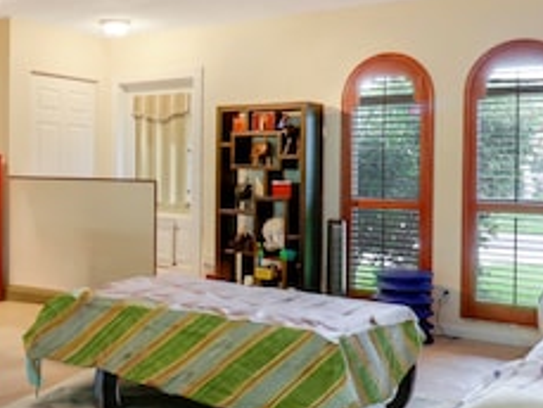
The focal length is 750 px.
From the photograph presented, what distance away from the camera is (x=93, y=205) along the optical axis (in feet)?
19.9

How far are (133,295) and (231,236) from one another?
9.67 ft

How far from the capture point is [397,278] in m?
5.84

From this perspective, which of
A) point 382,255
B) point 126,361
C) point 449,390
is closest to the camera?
point 126,361

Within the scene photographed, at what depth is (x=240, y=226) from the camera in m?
6.54

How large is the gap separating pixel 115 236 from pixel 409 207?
2326 millimetres

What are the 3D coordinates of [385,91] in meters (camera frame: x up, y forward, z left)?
(0.89, 6.29, -0.84)

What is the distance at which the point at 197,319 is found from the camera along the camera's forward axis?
3359mm

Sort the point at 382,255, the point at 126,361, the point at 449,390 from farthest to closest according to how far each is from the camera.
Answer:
the point at 382,255 → the point at 449,390 → the point at 126,361

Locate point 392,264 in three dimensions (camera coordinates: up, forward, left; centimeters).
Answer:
(-49, 629, -91)

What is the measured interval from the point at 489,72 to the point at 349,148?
1.16 metres

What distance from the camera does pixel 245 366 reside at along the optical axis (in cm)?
321

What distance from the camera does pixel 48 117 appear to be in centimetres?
684

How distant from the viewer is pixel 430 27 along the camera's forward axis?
6.13 meters

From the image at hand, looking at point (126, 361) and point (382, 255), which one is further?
point (382, 255)

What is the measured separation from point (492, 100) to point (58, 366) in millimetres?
3691

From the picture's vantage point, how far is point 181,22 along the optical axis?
6851 mm

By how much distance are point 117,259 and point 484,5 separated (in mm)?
3331

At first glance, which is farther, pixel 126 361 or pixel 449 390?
pixel 449 390

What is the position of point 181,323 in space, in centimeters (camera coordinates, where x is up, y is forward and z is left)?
(-54, 337, 42)

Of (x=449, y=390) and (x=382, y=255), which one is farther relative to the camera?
(x=382, y=255)

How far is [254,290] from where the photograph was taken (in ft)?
13.2

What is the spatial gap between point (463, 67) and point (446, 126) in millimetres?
446
